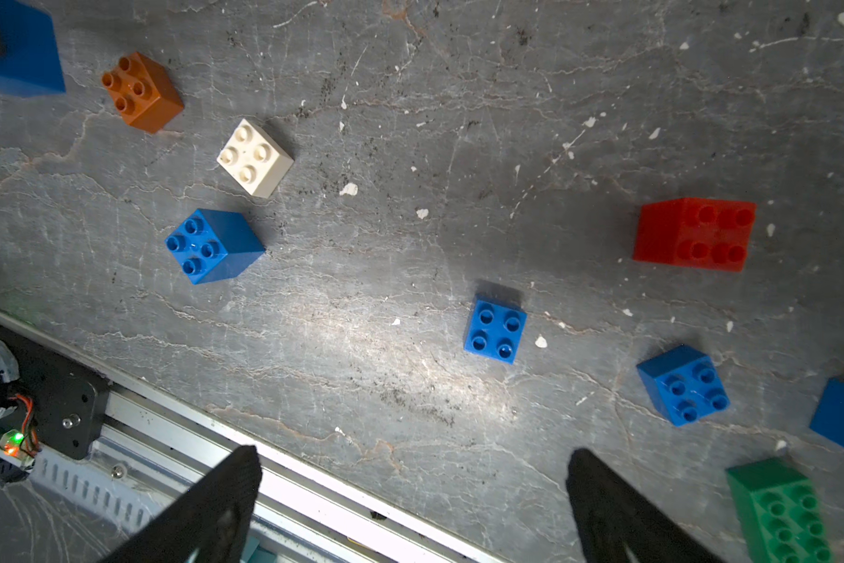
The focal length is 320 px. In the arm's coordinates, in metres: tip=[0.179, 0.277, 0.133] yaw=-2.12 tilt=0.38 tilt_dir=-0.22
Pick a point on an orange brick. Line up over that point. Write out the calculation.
Orange brick: pixel (139, 85)
Going straight down, the gripper lands at: (444, 341)
Gap right in the picture ~ -0.192 m
Gap up in the picture ~ 0.155 m
Picture right, in the arm's axes = (cos(yaw), sin(yaw)) = (cos(-2.12), sin(-2.12)) = (-0.522, -0.853)
Picture up, in the arm's axes = (-sin(yaw), cos(yaw)) = (0.853, -0.522)
Move = gap right * picture right + gap up * picture up = -0.192 * (-0.522, -0.853) + 0.155 * (0.853, -0.522) = (0.232, 0.083) m
Target = tip + move = (0.179, 0.277) + (0.232, 0.083) = (0.411, 0.360) m
Length of the move = sqrt(0.232**2 + 0.083**2) = 0.246 m
Already lined up (within 0.02 m)? 0.246 >= 0.02, so no
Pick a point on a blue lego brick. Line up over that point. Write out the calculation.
Blue lego brick: pixel (679, 376)
Going straight down, the gripper lands at: (444, 341)
Gap right in the picture ~ 0.138 m
Gap up in the picture ~ -0.008 m
Picture right, in the arm's axes = (cos(yaw), sin(yaw)) = (cos(-2.12), sin(-2.12)) = (-0.522, -0.853)
Picture up, in the arm's axes = (-sin(yaw), cos(yaw)) = (0.853, -0.522)
Move = gap right * picture right + gap up * picture up = 0.138 * (-0.522, -0.853) + (-0.008) * (0.853, -0.522) = (-0.079, -0.114) m
Target = tip + move = (0.179, 0.277) + (-0.079, -0.114) = (0.100, 0.163) m
Length of the move = sqrt((-0.079)**2 + (-0.114)**2) = 0.139 m
Already lined up (within 0.02 m)? 0.139 >= 0.02, so no
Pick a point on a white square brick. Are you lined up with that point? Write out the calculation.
White square brick: pixel (254, 159)
Going straight down, the gripper lands at: (444, 341)
Gap right in the picture ~ -0.117 m
Gap up in the picture ~ 0.110 m
Picture right, in the arm's axes = (cos(yaw), sin(yaw)) = (cos(-2.12), sin(-2.12)) = (-0.522, -0.853)
Picture up, in the arm's axes = (-sin(yaw), cos(yaw)) = (0.853, -0.522)
Move = gap right * picture right + gap up * picture up = -0.117 * (-0.522, -0.853) + 0.110 * (0.853, -0.522) = (0.155, 0.042) m
Target = tip + move = (0.179, 0.277) + (0.155, 0.042) = (0.334, 0.319) m
Length of the move = sqrt(0.155**2 + 0.042**2) = 0.161 m
Lined up (within 0.02 m)? 0.161 >= 0.02, so no
